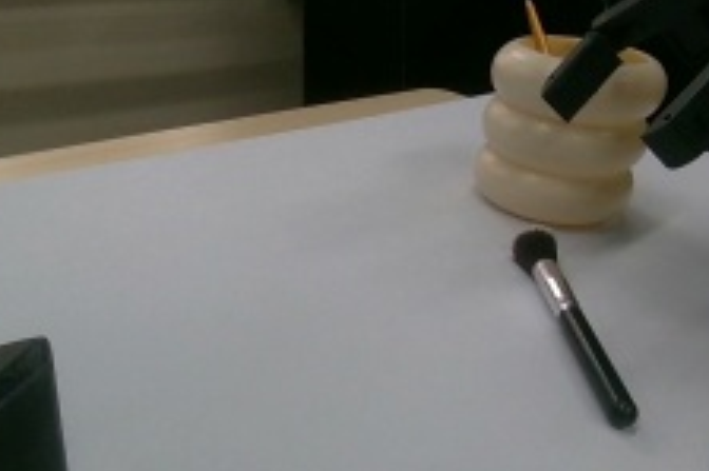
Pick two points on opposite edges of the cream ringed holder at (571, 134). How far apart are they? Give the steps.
Actual size: about 9.6 cm
Opposite edges: (489, 101), (642, 152)
Size in the image = sqrt((642 - 489)^2 + (152 - 101)^2) = 161 px
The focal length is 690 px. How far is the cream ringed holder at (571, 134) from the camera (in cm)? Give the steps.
Depth = focal length * actual size / size in the image = 690 * 9.6 / 161 = 41.1 cm
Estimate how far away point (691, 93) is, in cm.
26.2
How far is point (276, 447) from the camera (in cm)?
24.8
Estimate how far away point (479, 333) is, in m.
0.322
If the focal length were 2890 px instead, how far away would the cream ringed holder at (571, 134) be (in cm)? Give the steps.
Depth = focal length * actual size / size in the image = 2890 * 9.6 / 161 = 172.3 cm
